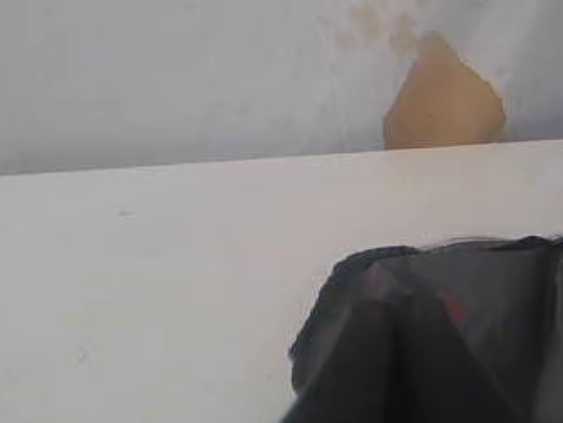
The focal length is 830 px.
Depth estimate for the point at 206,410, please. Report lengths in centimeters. 47.0
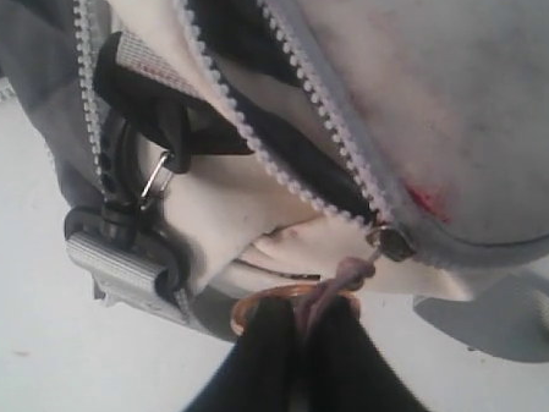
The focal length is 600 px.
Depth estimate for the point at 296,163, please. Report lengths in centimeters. 15.9
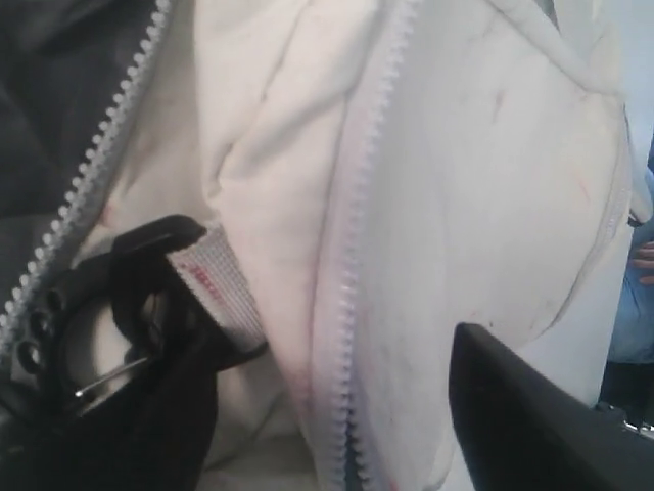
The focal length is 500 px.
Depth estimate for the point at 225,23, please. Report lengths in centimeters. 12.8
